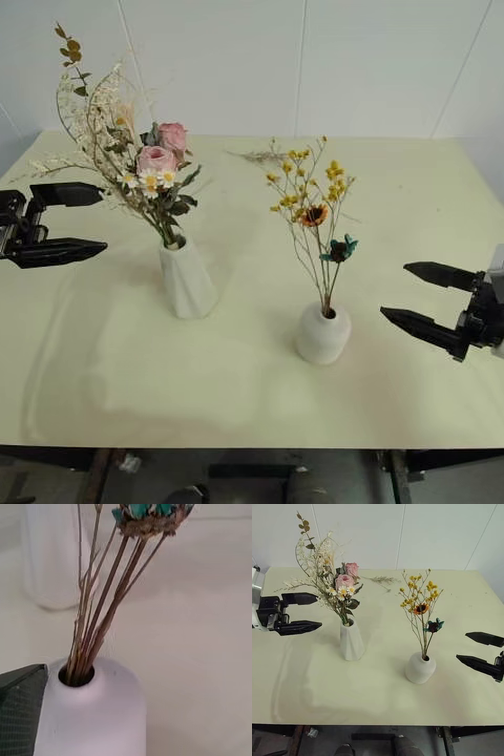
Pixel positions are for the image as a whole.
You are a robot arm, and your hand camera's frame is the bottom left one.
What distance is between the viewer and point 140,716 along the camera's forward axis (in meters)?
0.188

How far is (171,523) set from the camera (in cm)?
14.4

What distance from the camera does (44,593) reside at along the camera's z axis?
1.212ft

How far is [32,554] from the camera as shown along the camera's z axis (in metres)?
0.352

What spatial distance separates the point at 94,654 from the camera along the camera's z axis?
0.179 m

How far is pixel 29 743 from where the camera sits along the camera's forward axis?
0.088 meters

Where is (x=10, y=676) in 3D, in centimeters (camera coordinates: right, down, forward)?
(-2.9, 1.2, 8.9)

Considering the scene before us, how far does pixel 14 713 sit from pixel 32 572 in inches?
11.91

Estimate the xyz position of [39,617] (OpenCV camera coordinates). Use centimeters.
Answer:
(-9.0, -1.3, 37.4)

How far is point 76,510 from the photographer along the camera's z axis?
34.5 cm

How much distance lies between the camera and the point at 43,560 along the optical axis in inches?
13.86
